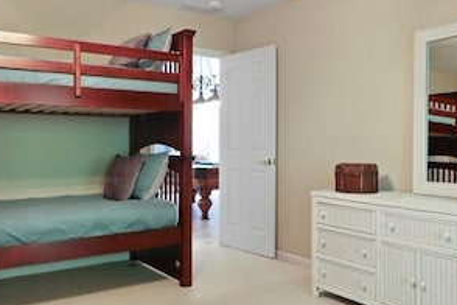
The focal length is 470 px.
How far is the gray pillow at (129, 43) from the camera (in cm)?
366.9
